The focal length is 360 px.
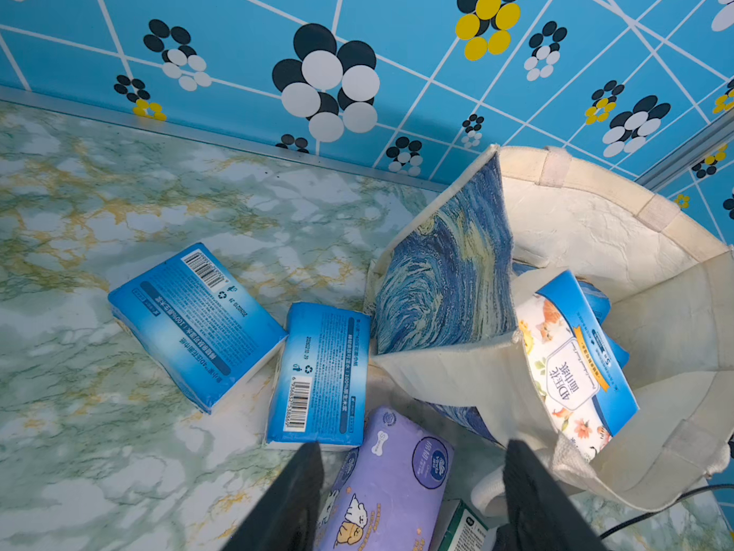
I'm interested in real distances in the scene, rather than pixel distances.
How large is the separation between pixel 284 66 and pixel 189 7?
4.51 inches

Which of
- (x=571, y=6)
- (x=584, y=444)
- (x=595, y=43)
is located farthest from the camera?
(x=595, y=43)

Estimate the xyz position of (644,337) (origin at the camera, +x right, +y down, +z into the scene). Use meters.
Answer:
(0.336, 0.071, 0.401)

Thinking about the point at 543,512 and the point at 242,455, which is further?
the point at 242,455

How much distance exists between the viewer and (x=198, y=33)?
1.450 ft

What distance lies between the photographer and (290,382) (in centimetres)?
36.6

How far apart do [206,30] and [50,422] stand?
1.345ft

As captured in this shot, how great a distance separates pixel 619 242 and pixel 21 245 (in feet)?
2.08

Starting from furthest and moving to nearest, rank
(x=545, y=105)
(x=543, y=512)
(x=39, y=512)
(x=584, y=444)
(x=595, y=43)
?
1. (x=545, y=105)
2. (x=595, y=43)
3. (x=39, y=512)
4. (x=584, y=444)
5. (x=543, y=512)

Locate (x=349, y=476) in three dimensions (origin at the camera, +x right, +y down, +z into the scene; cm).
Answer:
(-1.4, 18.6, 37.0)

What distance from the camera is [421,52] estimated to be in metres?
0.48

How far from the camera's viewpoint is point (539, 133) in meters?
0.62

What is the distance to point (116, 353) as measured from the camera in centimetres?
38.9

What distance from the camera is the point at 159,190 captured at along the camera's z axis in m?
0.47

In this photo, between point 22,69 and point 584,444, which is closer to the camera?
point 584,444

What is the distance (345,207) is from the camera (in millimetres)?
572

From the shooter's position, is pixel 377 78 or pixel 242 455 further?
pixel 377 78

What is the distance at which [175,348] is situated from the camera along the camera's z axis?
1.133 feet

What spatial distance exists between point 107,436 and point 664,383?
54.6 cm

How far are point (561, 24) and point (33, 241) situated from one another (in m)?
0.68

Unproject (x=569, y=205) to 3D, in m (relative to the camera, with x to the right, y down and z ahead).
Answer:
(0.220, -0.070, 0.362)

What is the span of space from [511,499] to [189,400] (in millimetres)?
375

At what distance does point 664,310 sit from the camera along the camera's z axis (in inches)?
15.43
